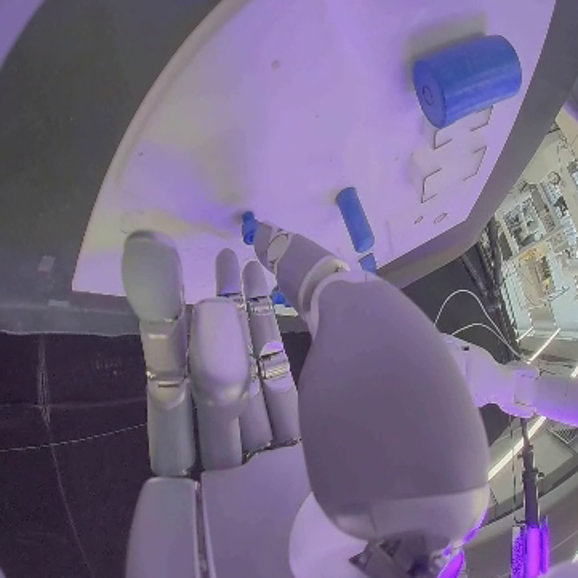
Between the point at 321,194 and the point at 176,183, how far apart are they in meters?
0.108

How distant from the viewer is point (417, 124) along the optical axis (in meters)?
0.127

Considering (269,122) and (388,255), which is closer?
(269,122)

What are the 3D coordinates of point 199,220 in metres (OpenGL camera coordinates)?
(-0.067, 0.041, -0.153)

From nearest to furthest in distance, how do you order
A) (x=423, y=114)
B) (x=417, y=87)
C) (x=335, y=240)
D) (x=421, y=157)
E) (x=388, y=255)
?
(x=417, y=87) < (x=423, y=114) < (x=421, y=157) < (x=335, y=240) < (x=388, y=255)

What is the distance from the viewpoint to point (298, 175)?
148 mm

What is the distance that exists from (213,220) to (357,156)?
0.113 metres

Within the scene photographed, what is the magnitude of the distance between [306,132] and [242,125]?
0.126 ft

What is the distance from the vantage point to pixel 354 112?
11.4 centimetres

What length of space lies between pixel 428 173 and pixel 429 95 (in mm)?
75

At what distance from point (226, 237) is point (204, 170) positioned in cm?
6.4

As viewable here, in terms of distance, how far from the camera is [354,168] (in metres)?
0.156

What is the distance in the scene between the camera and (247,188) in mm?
144

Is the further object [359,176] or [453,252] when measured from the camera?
[453,252]

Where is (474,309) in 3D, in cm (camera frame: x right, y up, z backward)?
(68.3, -4.6, -61.3)

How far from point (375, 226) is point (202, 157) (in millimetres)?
199

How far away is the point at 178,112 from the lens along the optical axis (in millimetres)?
85

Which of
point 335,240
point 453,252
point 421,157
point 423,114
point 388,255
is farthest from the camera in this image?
point 453,252

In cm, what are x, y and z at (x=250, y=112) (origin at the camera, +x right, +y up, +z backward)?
(-2.1, 7.4, -10.0)

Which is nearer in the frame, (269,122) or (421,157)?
(269,122)

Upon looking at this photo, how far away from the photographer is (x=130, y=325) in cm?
25.5

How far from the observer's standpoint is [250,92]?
91 millimetres

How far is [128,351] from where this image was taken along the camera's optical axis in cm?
63.3
